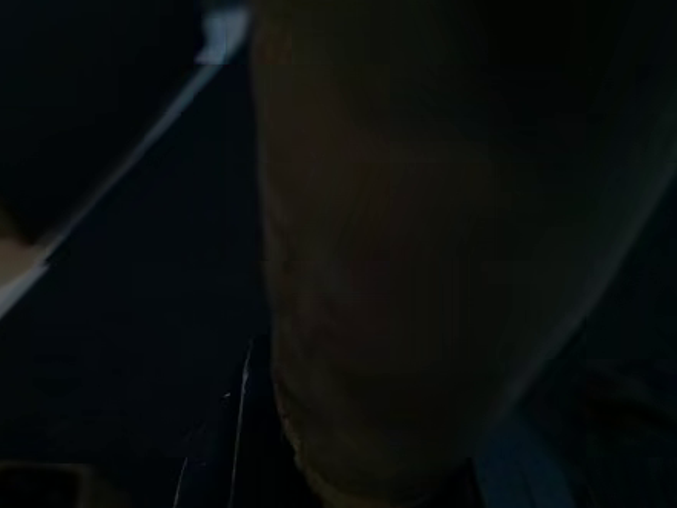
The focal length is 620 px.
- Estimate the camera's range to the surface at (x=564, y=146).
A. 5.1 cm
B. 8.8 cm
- A.
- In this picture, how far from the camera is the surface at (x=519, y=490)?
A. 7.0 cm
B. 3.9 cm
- A.
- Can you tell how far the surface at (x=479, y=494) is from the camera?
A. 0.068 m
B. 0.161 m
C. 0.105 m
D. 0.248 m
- A.
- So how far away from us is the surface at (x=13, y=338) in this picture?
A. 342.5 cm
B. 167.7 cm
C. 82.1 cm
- C.
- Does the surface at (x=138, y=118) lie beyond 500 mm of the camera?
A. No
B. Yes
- B.
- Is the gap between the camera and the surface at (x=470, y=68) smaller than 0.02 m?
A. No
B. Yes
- A.
